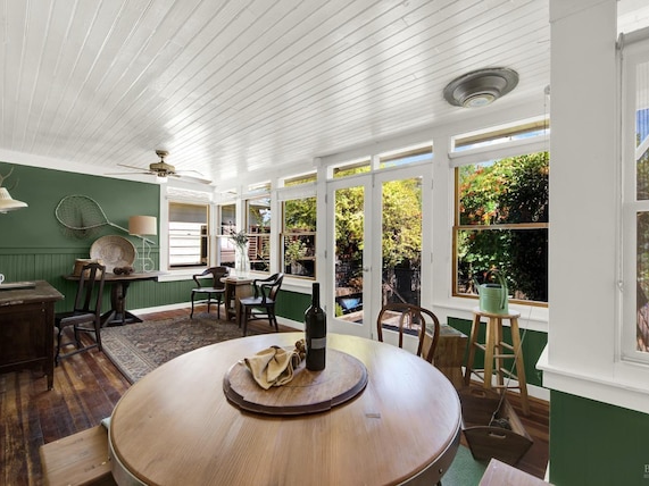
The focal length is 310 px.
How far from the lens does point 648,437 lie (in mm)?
1303

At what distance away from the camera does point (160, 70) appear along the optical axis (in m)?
2.19

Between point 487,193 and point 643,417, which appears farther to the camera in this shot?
point 487,193

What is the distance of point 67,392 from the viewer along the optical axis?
8.82 feet

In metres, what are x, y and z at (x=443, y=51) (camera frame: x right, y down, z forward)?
(0.76, -1.23, 1.97)

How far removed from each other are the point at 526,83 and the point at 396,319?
2680 millimetres

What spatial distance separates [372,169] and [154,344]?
359 cm

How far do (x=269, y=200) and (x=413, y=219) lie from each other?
281 cm

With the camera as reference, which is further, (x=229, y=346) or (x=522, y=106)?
(x=522, y=106)

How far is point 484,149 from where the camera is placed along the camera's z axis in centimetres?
292

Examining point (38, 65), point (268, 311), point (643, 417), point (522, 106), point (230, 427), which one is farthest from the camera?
point (268, 311)

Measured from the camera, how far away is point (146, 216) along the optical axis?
17.9ft

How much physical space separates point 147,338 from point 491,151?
4.68 m

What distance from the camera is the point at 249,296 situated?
503 cm

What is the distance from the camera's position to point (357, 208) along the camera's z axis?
411 centimetres

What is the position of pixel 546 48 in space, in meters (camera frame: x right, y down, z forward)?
(1.40, -1.23, 1.95)

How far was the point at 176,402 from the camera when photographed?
1.02m

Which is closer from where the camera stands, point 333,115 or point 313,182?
point 333,115

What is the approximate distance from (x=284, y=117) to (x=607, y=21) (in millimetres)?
2420

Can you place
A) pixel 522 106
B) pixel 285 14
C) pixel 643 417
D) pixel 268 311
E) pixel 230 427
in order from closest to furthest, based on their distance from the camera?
pixel 230 427, pixel 643 417, pixel 285 14, pixel 522 106, pixel 268 311

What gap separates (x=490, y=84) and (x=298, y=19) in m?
1.49

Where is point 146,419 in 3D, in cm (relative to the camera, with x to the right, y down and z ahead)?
(-54, 54, 92)

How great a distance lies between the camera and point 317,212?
14.9 ft
